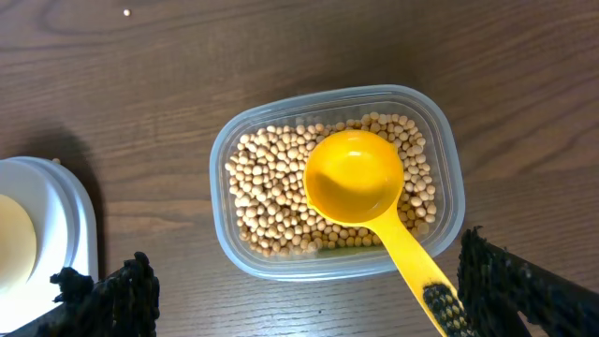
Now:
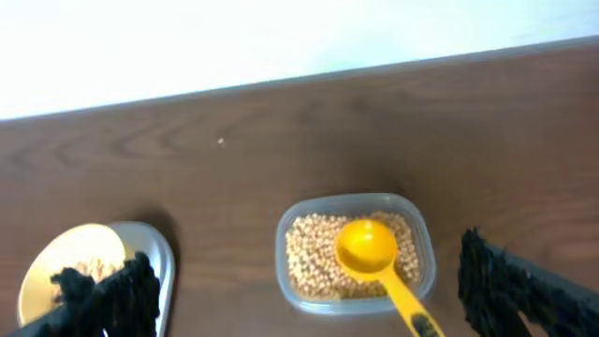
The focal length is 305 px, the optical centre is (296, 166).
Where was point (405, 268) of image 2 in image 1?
[415, 202]
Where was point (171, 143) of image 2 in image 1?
[54, 24]
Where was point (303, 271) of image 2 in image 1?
[258, 218]
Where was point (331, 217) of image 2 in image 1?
[298, 129]
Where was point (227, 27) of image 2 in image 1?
out of view
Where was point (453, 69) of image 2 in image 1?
out of view
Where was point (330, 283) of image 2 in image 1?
[301, 229]
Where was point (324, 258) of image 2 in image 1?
[290, 194]
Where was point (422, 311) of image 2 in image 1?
[437, 277]
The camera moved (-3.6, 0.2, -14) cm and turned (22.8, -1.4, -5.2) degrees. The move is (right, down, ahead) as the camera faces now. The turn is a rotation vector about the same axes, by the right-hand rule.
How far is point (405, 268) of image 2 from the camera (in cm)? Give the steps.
Match in image 1: (415, 202)
Lens distortion: small
With the camera's turn undone = (415, 202) rotated by (-22.8, 1.4, 5.2) degrees = (432, 354)
Disparity in y = 354 - 268 = 86 px
Pixels from centre = 354 - 166 = 188 px
Depth = (focal length · move down - pixels from centre · move ahead) / disparity = (305 · 0.2 - 188 · (-14)) / 86 = (61 - (-2632)) / 86 = 2693 / 86 = 31.3 cm
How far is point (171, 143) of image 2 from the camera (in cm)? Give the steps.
Match in image 1: (54, 24)
Lens distortion: small
With the camera's turn undone = (54, 24) rotated by (-22.8, 1.4, 5.2) degrees = (97, 138)
Disparity in x = 97 - 171 = -74 px
Pixels from centre = 97 - 296 = -199 px
Depth = (focal length · move right - pixels from centre · move ahead) / disparity = (305 · (-3.6) - (-199) · (-14)) / (-74) = (-1098 - 2786) / (-74) = -3884 / (-74) = 52.5 cm
